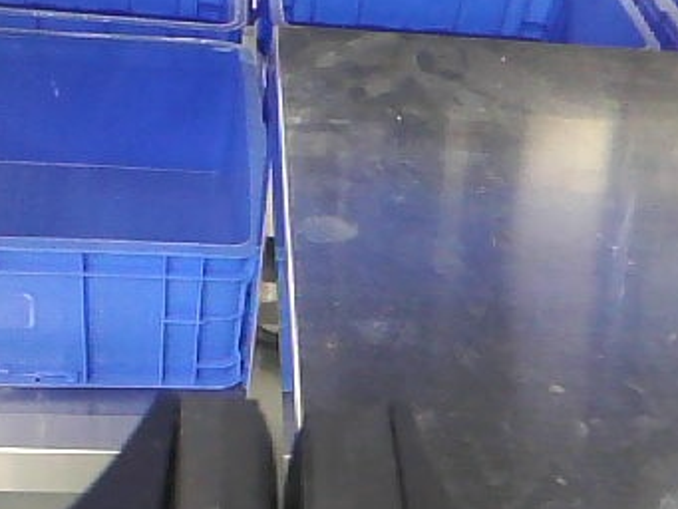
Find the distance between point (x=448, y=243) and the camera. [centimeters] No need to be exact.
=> 42 centimeters
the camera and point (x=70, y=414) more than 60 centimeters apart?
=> yep
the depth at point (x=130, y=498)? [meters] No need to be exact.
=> 0.09 meters
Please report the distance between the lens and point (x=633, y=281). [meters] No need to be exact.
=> 0.43 meters
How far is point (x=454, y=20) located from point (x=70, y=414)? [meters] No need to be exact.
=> 0.66 meters
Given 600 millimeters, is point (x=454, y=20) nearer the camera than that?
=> nope
